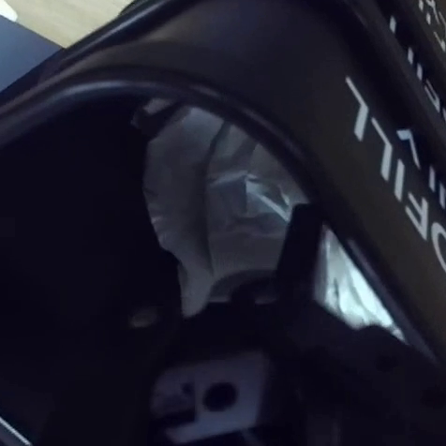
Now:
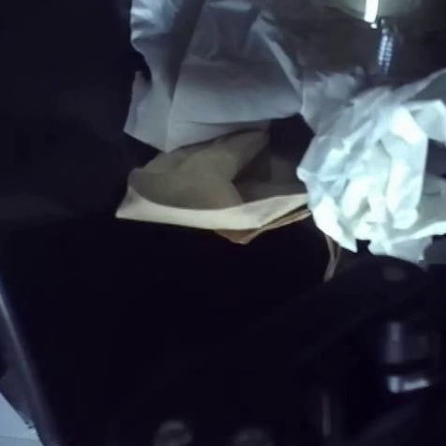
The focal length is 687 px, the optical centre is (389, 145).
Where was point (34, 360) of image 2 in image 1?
moved
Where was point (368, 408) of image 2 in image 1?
on the gripper
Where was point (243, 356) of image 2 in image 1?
on the gripper
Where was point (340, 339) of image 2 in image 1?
on the gripper
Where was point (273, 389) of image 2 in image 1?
on the gripper
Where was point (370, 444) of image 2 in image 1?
on the gripper
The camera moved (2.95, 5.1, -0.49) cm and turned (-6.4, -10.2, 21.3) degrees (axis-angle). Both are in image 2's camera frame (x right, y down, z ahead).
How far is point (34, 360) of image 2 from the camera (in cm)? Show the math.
Match in image 1: it moved, so can't triangulate
Estimated depth ≈ 14.7 cm
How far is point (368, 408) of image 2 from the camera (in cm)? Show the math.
Match in image 1: it moves with the camera, so can't triangulate
Estimated depth ≈ 12.0 cm
